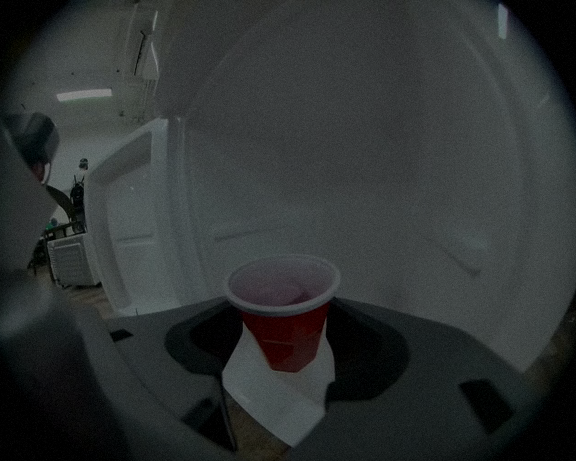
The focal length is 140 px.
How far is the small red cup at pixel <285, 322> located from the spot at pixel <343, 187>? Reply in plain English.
Straight-line distance, the small red cup at pixel <285, 322> to the spot at pixel <343, 187>: 0.180 m.
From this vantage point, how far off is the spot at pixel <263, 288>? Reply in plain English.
The camera's distance to the spot at pixel <263, 288> comes out to 0.097 m.
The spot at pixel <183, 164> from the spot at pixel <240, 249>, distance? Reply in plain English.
In the real scene, the spot at pixel <183, 164> and the spot at pixel <240, 249> are separated by 0.132 m, point to point.
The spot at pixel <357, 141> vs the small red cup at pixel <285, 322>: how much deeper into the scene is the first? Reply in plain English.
The distance from the camera to the spot at pixel <357, 141> minus the distance to the small red cup at pixel <285, 322> comes out to 0.092 m.
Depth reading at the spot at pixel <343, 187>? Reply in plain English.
The camera sees the spot at pixel <343, 187> at a depth of 0.182 m.
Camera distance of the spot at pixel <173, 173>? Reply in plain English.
In camera coordinates, the spot at pixel <173, 173> has a depth of 0.132 m.
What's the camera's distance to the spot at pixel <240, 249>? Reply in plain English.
The spot at pixel <240, 249> is at a depth of 0.188 m.
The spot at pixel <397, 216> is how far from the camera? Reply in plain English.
From the viewpoint of this photo, the spot at pixel <397, 216> is 0.149 m away.
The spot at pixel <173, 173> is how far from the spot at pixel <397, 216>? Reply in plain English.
The distance separating the spot at pixel <397, 216> and the spot at pixel <173, 173> is roughly 0.284 m.
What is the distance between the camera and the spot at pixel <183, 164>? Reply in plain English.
The camera's distance to the spot at pixel <183, 164> comes out to 0.130 m.
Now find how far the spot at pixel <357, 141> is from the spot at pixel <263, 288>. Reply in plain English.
From the spot at pixel <263, 288> to the spot at pixel <357, 141> it is 0.204 m.
